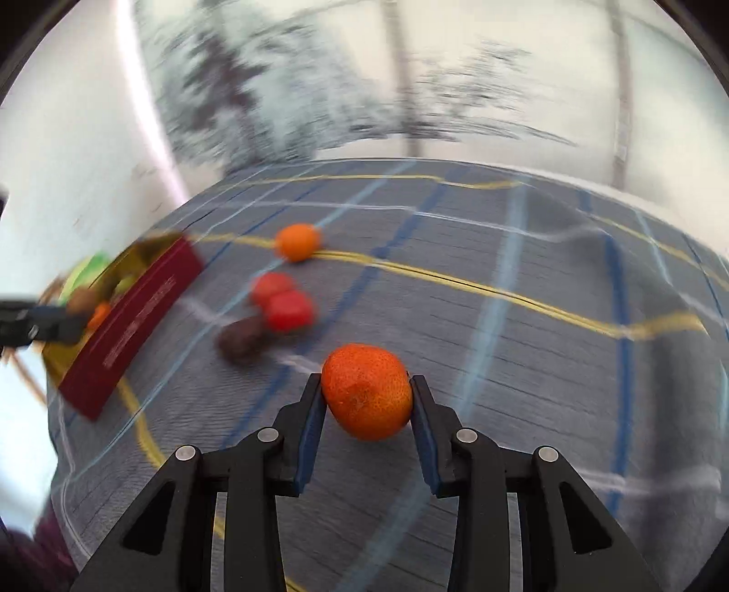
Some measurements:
point-to-point distance the point at [135, 324]–the mandarin at pixel [367, 397] - 253 millimeters
how much farther the point at [135, 324] is than the mandarin at pixel [367, 397] - 115 millimeters
depth to the point at [365, 338] - 178 millimeters
additional distance the point at [165, 107] beyond the point at [598, 278] - 482 millimeters
the point at [210, 256] depth (from camera) - 313 millimeters
